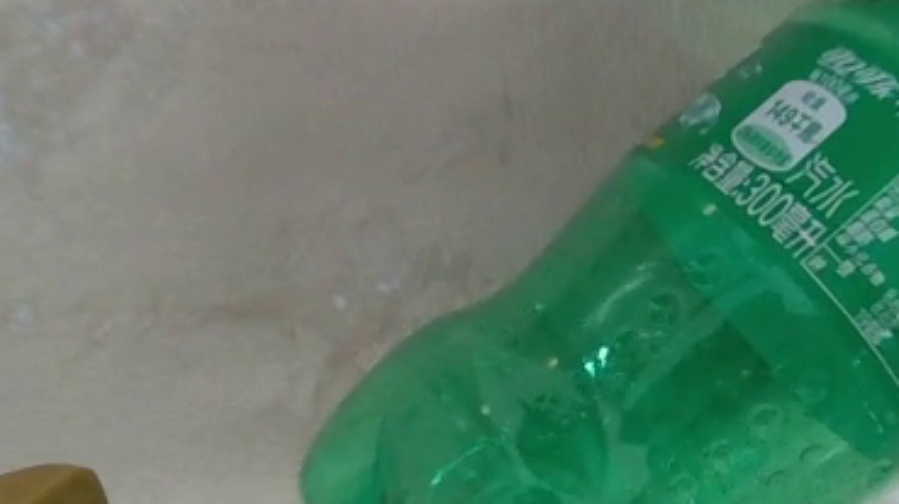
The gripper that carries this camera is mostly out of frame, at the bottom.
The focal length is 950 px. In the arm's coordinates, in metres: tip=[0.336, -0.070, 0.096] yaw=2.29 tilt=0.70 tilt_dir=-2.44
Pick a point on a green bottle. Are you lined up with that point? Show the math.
Green bottle: at (775, 378)
Going straight down, the gripper lands at: (572, 481)
Offset right in the image ≈ 0.024 m
Offset up in the image ≈ 0.012 m
Image right, in the arm's axes = (cos(yaw), sin(yaw)) = (cos(2.29), sin(2.29)) = (-0.659, 0.752)
Image up, in the arm's axes = (-sin(yaw), cos(yaw)) = (-0.752, -0.659)
Move = offset right · image right + offset up · image up = 0.024 · (-0.659, 0.752) + 0.012 · (-0.752, -0.659) = (-0.025, 0.010) m
New position = tip + move = (0.336, -0.070) + (-0.025, 0.010) = (0.311, -0.060) m
Length of the move = √((-0.025)² + 0.010²) = 0.027 m
Lined up (within 0.02 m)? 0.027 ≥ 0.02, so no
